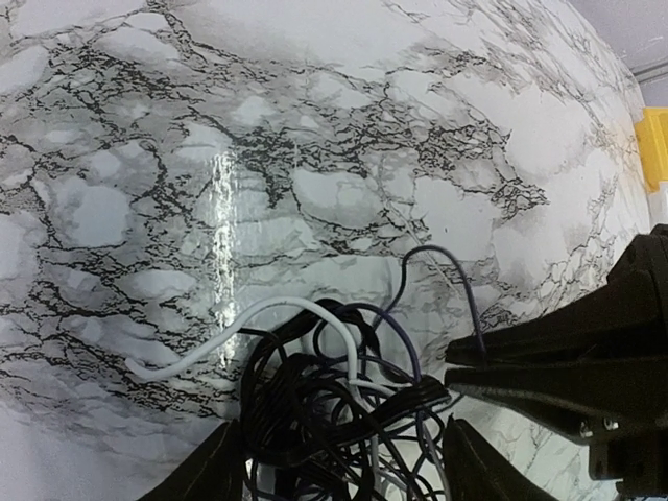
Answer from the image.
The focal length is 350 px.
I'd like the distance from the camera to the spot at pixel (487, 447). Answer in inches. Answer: around 2.8 in
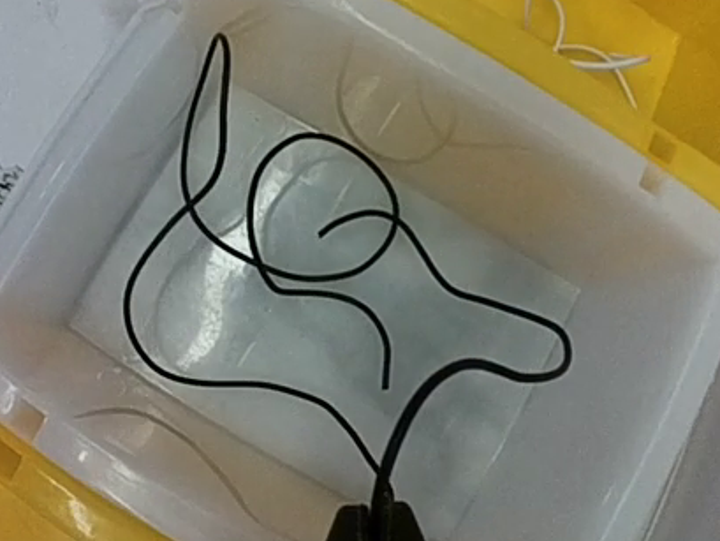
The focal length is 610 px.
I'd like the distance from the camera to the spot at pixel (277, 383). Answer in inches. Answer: around 7.4 in
